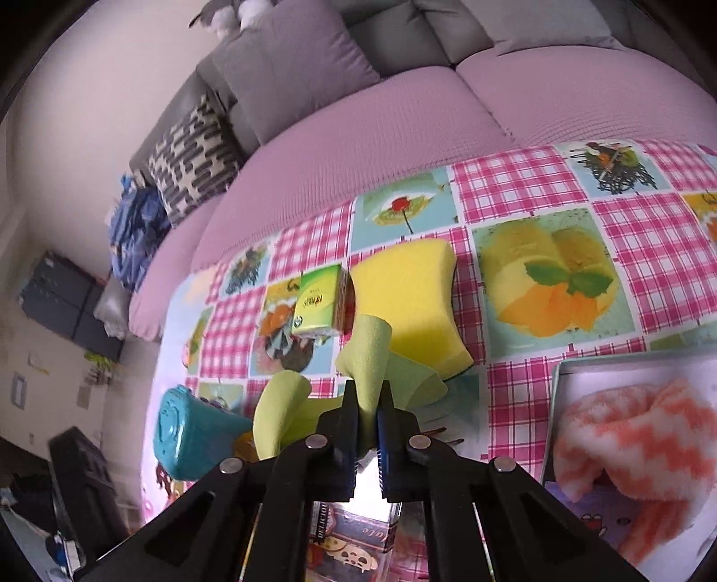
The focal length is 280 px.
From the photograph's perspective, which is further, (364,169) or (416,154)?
(364,169)

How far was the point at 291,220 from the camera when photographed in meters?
0.418

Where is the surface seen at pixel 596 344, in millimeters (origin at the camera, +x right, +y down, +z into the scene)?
(155, 19, 135)

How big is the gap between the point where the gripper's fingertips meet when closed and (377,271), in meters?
0.088

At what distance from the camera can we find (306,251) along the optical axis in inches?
12.73

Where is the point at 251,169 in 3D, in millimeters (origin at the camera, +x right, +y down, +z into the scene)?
(-327, -426, 670)

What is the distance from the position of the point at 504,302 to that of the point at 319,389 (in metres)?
0.169

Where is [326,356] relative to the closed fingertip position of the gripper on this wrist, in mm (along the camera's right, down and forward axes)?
(-35, 0, 118)

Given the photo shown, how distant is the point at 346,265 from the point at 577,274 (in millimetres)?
216

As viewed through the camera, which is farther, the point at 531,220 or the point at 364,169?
the point at 364,169

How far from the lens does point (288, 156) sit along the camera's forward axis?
0.545 metres

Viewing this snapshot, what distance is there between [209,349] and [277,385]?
29.4 cm

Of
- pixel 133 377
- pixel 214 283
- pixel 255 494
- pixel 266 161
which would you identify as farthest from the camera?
pixel 133 377

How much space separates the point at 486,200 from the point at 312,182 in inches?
12.37

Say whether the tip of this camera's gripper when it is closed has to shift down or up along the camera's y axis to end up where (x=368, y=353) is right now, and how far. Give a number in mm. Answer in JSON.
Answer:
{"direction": "up", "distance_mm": 22}

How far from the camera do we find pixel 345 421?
3.44 inches

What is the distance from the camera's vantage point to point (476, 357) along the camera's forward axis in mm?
179

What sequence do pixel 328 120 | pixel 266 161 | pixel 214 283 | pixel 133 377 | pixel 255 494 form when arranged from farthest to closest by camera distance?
pixel 133 377 → pixel 266 161 → pixel 328 120 → pixel 214 283 → pixel 255 494

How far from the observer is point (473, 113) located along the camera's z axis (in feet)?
1.087

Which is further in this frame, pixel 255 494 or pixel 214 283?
pixel 214 283

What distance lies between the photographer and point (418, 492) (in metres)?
0.062

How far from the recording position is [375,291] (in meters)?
0.181

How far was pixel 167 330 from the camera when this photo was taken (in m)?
0.486

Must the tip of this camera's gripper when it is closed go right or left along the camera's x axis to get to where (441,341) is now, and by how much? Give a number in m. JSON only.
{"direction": "right", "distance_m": 0.044}

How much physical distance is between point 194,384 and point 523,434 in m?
0.411

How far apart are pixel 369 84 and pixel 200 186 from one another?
2.151 feet

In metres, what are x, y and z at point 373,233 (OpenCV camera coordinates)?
(0.010, -0.087, 0.278)
